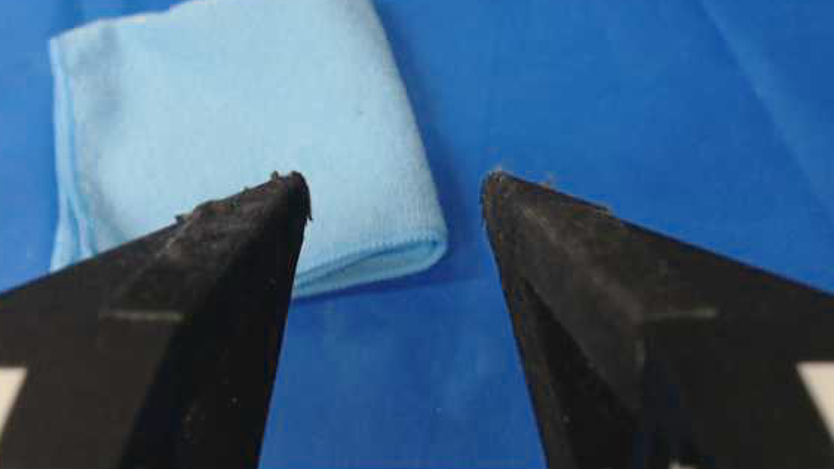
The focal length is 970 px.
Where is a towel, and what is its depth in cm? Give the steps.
Location: (261, 76)
Opposite edges: (59, 197), (409, 101)
Size in pixels = √((409 - 59)² + (197 - 101)²) = 363 px
Physical size ≈ 14.2 cm
Distance = focal length · physical size / size in pixels = 970 · 14.2 / 363 = 37.9 cm
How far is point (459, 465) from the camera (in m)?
0.302
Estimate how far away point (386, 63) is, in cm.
38.5
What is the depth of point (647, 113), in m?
0.381
